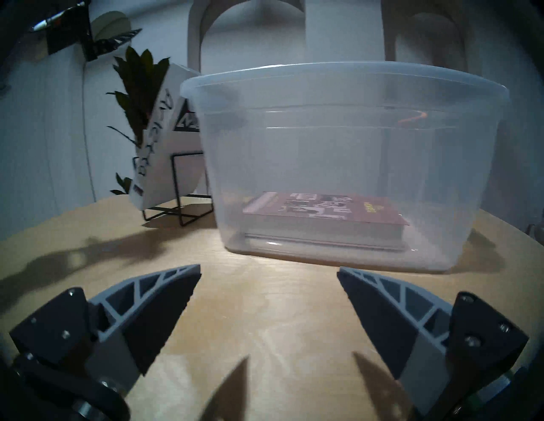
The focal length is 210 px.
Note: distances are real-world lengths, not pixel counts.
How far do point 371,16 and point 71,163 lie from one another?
272.0 centimetres

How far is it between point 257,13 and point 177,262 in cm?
182.5

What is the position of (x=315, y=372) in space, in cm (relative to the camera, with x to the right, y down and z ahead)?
(3.3, 11.6, 13.3)

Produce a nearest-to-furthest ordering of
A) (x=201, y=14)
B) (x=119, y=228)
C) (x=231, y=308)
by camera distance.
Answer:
(x=231, y=308), (x=119, y=228), (x=201, y=14)

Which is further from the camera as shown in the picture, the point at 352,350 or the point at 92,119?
the point at 92,119

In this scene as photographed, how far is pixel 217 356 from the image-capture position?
14.8cm

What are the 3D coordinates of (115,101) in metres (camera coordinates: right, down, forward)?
(-1.346, -0.946, 1.581)

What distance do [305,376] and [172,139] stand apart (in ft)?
1.227

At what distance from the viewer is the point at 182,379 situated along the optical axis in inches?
4.98

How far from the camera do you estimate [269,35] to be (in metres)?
1.333

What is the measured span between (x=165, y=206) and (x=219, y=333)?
46.3cm

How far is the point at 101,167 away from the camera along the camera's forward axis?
1.772m

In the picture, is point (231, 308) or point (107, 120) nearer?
point (231, 308)

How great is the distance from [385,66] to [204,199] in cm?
54.3

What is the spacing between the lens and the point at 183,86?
9.15 inches

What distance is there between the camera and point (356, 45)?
1.127m

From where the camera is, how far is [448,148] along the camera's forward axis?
0.193 meters

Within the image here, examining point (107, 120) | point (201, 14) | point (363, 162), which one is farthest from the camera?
point (107, 120)

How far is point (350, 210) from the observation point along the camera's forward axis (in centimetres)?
24.7

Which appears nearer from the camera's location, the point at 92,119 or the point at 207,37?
the point at 207,37

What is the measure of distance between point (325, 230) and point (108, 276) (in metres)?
0.287

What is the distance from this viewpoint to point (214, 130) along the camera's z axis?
9.72 inches

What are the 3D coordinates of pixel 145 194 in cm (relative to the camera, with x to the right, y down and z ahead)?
(-23.4, -2.8, 37.5)
